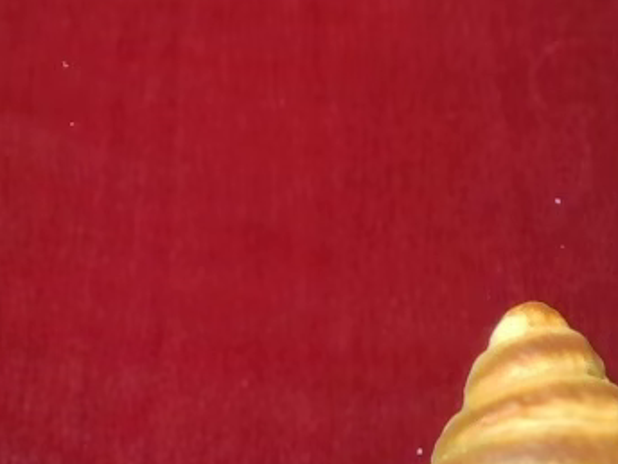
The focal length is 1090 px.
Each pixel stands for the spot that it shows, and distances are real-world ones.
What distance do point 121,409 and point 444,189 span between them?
0.152m

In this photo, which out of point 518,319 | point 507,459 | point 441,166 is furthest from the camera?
point 441,166

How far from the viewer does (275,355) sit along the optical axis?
0.398 m

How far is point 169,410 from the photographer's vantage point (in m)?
0.386

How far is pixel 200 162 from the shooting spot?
439 millimetres

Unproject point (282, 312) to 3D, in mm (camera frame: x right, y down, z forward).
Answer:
(-10, 30, 407)

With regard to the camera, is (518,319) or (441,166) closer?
(518,319)

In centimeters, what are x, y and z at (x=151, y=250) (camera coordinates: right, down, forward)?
(-6.0, 0.7, 41.8)

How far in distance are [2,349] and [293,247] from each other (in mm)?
115

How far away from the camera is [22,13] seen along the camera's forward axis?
477 mm

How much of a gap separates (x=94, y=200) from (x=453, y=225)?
0.141 meters

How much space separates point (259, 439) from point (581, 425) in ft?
0.353

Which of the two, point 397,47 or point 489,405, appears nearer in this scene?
point 489,405

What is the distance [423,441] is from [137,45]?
208 mm

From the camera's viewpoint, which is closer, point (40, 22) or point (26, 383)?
point (26, 383)

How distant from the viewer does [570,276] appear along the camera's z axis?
41.8 centimetres

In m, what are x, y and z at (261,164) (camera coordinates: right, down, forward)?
(-0.019, -0.027, 0.439)

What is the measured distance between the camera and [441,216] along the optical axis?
429 millimetres

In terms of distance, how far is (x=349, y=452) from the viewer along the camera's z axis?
1.249 ft

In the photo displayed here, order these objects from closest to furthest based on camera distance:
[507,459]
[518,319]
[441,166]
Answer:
[507,459]
[518,319]
[441,166]

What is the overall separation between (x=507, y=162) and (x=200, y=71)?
0.133 meters

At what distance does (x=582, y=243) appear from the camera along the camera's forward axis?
424 mm

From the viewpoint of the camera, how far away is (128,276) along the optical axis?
41.2 centimetres
